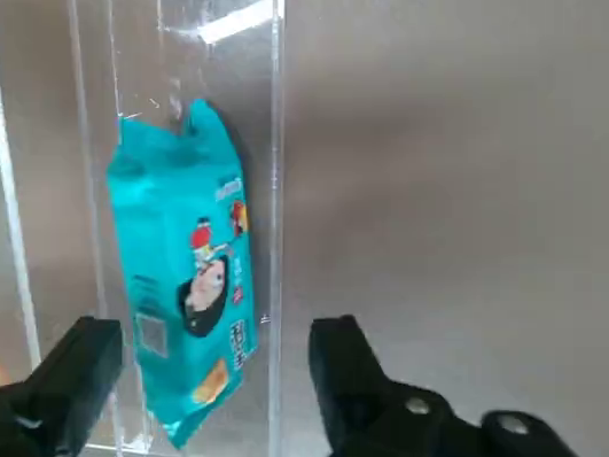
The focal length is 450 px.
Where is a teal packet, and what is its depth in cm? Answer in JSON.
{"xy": [178, 195], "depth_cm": 15.2}
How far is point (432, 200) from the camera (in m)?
0.186
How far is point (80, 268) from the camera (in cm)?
22.0
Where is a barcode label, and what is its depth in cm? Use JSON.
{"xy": [153, 330], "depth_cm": 16.3}
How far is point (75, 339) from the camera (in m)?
0.119
